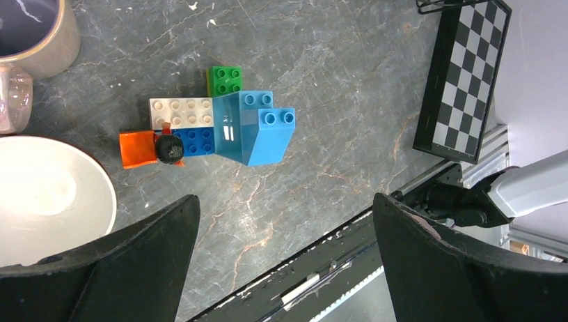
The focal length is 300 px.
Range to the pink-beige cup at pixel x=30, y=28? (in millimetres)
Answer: ~271mm
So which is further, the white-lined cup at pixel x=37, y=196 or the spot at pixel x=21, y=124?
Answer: the white-lined cup at pixel x=37, y=196
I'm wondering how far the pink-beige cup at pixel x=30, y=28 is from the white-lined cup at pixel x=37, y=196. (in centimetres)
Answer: ~15.2cm
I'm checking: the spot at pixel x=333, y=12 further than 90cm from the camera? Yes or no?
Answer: no
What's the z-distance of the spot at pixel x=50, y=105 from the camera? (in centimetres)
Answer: ~28.5cm
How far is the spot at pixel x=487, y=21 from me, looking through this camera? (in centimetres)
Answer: ~54.9cm
